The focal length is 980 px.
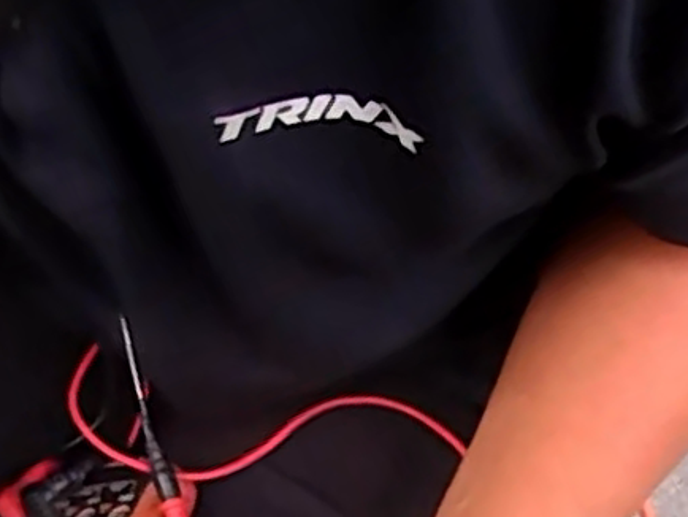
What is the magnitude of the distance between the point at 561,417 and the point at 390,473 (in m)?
0.120

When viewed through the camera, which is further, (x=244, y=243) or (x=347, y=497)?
(x=347, y=497)

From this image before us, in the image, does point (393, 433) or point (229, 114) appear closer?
point (229, 114)

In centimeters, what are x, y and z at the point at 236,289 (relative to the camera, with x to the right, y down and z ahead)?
(-3.6, 1.1, 33.1)

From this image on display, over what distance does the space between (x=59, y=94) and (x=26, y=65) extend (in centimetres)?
1.1

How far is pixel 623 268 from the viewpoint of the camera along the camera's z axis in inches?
14.86

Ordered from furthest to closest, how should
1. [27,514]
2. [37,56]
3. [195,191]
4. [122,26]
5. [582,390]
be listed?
1. [27,514]
2. [582,390]
3. [195,191]
4. [37,56]
5. [122,26]

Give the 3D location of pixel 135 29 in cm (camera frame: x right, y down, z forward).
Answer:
(-4.7, -5.2, 22.6)

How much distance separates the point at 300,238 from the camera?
0.298 m

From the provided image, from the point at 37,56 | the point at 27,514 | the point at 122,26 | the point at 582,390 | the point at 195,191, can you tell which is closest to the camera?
the point at 122,26

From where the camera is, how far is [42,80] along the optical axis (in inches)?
10.34

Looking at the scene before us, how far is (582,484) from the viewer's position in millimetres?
333

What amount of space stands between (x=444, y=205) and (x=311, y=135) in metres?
0.050

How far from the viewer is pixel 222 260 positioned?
1.036ft

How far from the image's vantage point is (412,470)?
0.446 metres

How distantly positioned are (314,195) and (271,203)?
0.042 feet

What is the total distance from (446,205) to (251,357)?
0.393 feet

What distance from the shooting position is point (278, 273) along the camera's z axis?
12.54 inches

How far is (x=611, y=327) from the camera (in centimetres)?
36.4

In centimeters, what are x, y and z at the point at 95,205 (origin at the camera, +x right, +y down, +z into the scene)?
(-7.8, -1.7, 31.0)

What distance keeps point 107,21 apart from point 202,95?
0.027 metres

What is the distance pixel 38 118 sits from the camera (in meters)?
0.280
